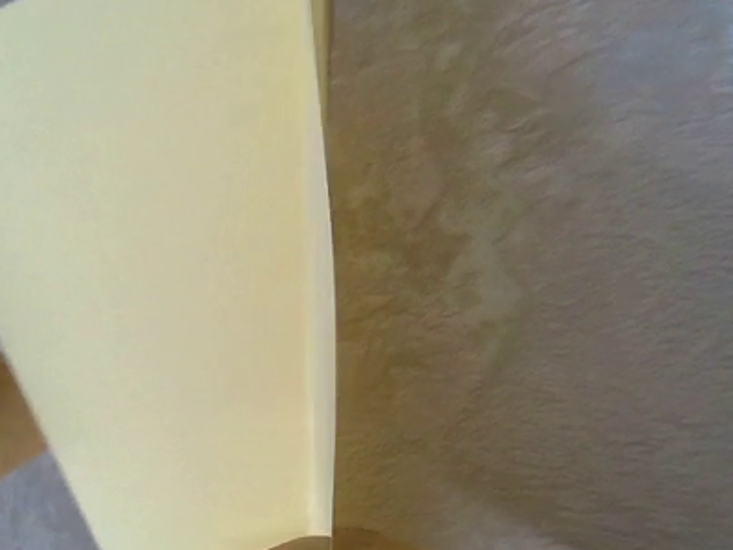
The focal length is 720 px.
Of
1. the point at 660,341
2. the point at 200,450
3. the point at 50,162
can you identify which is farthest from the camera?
the point at 50,162

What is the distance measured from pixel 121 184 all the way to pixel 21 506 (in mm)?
145

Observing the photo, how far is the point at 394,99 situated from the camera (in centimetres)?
11.1

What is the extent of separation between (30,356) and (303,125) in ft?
0.348

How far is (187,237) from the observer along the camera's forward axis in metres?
0.146

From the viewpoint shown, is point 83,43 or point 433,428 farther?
point 83,43

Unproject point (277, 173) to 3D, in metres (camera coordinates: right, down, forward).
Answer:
(-0.016, -0.018, 0.129)

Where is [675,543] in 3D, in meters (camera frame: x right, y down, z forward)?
(0.037, 0.033, 0.088)

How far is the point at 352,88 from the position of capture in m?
0.116

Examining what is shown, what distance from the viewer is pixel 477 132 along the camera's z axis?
0.101 meters

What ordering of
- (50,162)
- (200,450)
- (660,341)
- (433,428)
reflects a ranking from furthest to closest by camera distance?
(50,162)
(200,450)
(433,428)
(660,341)

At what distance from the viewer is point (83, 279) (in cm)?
16.9

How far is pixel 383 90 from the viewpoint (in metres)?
0.112

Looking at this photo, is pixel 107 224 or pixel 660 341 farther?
pixel 107 224

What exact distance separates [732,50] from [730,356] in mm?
33

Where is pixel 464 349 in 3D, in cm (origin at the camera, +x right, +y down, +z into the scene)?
(1.4, 1.1, 10.6)

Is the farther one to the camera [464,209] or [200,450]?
[200,450]

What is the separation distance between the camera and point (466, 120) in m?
0.102

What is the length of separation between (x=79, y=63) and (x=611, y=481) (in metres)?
0.142

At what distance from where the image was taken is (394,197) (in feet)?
0.370

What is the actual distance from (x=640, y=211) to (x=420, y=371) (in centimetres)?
4.1

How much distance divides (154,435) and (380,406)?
0.066 metres

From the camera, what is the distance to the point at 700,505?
0.280 ft
